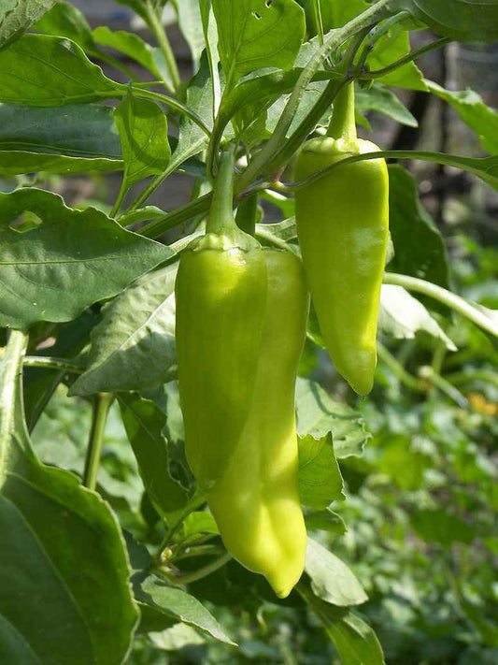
Can you see whether the hanging pepper located at (243, 387) or the green leaf located at (134, 338) is farther from the camera? That would be the green leaf.
is the green stem located at (96, 439) further away than 100 centimetres from cam
(yes/no) no
Camera-to-pepper stem located at (222, 196) range in centimeters? No need to be exact. Approximately 48 centimetres.
